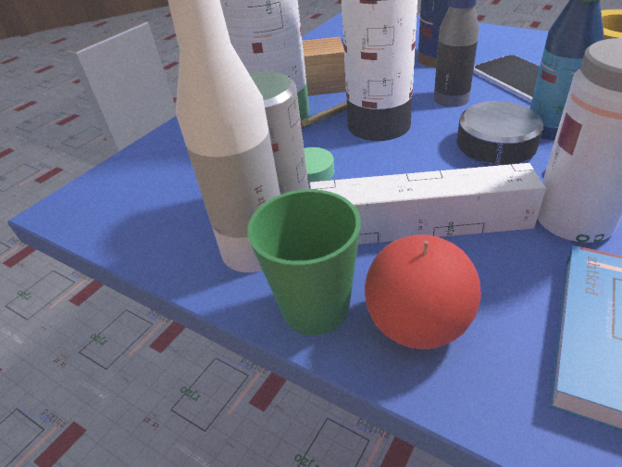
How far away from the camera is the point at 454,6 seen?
1.669ft

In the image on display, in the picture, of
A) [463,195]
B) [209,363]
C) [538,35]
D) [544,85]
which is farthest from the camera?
[209,363]

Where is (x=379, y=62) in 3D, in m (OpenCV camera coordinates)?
(0.069, -0.173, 0.471)

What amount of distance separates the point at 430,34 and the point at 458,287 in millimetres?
476

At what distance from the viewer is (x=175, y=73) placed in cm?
245.9

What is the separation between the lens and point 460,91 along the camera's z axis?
1.842 feet

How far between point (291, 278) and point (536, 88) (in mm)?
373

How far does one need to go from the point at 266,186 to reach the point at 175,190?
0.18 metres

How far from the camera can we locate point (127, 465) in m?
0.98

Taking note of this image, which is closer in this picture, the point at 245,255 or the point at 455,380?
the point at 455,380

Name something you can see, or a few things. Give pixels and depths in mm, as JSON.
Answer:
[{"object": "bottle", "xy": [456, 54], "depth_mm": 532}, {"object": "cube", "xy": [324, 66], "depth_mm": 606}, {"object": "jar", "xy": [607, 135], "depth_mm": 314}, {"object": "cup", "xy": [307, 237], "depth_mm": 352}]

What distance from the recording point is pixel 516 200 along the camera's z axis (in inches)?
14.98

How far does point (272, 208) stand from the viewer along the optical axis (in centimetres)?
32.8

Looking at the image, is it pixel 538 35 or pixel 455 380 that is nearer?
pixel 455 380

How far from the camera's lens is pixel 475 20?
1.693 feet

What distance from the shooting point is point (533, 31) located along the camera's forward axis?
73.6 cm

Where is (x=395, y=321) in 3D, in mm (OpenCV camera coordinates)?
(53, 55, 291)

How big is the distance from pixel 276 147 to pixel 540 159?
284mm
